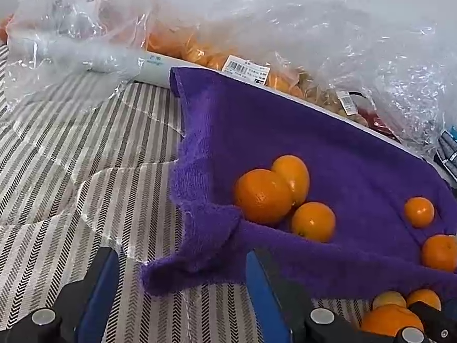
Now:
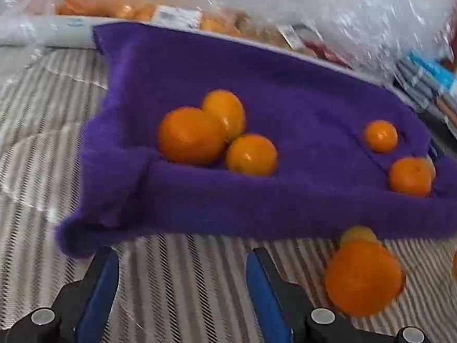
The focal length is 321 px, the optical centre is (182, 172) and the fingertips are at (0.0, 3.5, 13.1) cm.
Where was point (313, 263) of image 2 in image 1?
[351, 319]
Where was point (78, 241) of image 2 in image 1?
[163, 283]
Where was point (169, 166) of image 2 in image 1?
[248, 224]
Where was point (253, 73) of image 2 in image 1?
[313, 137]
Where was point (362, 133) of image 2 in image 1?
[404, 207]
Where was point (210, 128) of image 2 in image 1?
[281, 190]
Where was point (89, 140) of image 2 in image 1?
[180, 188]
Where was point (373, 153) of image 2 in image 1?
[412, 228]
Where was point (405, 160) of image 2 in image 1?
[438, 237]
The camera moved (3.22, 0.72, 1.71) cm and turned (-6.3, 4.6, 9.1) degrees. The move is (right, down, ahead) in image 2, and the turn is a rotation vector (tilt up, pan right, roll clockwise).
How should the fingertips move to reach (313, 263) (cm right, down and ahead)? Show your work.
Same point in image 1: (351, 319)
Lens distortion: too large to triangulate
Depth by eye ≈ 17.2 cm
Right of the camera ≈ 7.7 cm
Down from the camera ≈ 5.3 cm
From the fingertips = (right, down, depth) − fingertips = (7.7, 5.3, 17.2) − (0.0, 3.5, 13.1) = (7.7, 1.8, 4.1) cm
Is that point where the fingertips would close? no
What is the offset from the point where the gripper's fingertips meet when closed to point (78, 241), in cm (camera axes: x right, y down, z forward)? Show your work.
Same point in image 1: (163, 283)
Lens distortion: small
Corrected for the turn = (163, 283) rotated by (6.3, -4.6, -9.1) degrees = (153, 249)
Disparity in x = 153 − 78 = 75 px
Pixels from centre = 153 − 182 = -29 px
Depth = (focal length × move right − pixels from centre × move ahead) / disparity = (321 × 3.22 − (-29) × 1.71) / 75 = (1033.62 − (-49.59)) / 75 = 1083.21 / 75 = 14.4 cm
Right of the camera ≈ -4.9 cm
Down from the camera ≈ 3.3 cm
From the fingertips = (right, down, depth) − fingertips = (-4.9, 3.3, 14.4) − (0.0, 3.5, 13.1) = (-4.9, -0.2, 1.3) cm
Is that point where the fingertips would close? maybe
